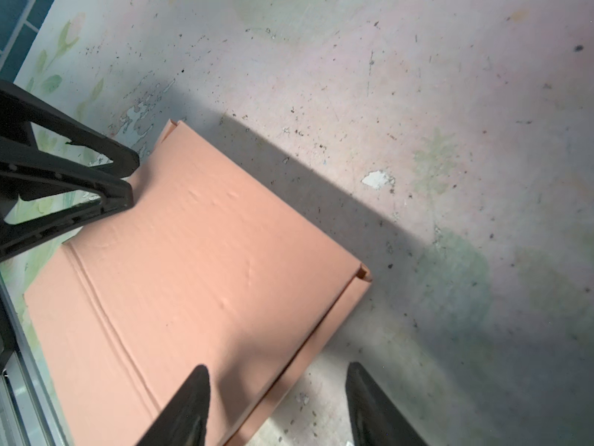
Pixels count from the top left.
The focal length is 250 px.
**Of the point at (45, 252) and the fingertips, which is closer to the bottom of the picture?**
The fingertips

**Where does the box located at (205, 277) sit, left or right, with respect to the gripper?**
Left

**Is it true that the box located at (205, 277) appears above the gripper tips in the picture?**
Yes

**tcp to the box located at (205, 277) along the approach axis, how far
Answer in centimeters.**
4cm

